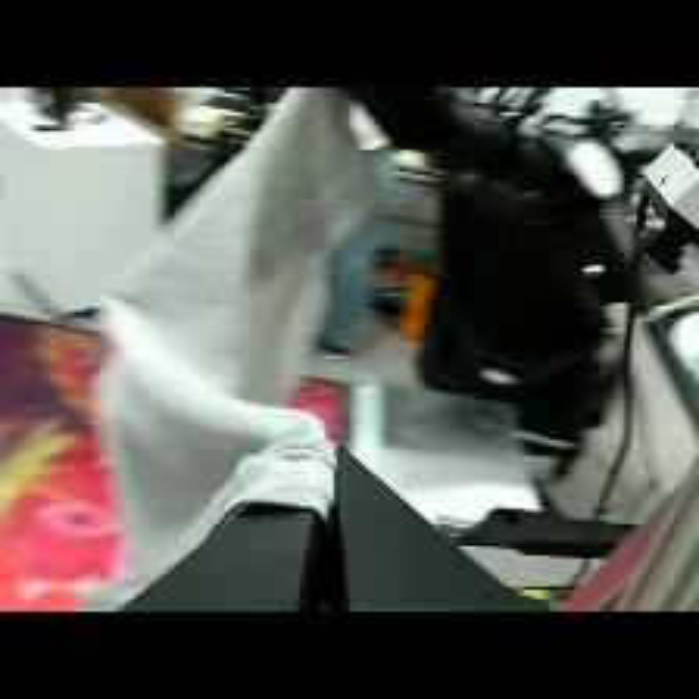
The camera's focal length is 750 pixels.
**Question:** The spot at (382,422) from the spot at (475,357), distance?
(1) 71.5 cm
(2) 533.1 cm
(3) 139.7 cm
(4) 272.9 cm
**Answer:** (1) 71.5 cm

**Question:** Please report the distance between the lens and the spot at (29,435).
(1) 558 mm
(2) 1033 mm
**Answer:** (2) 1033 mm

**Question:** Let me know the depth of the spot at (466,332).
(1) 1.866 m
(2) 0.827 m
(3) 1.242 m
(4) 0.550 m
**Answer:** (1) 1.866 m

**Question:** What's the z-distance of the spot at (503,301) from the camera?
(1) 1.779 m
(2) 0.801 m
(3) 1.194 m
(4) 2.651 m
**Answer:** (1) 1.779 m

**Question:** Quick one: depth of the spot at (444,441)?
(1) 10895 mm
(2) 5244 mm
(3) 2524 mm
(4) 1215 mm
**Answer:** (4) 1215 mm

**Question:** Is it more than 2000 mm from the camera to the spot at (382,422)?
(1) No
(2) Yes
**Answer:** (1) No

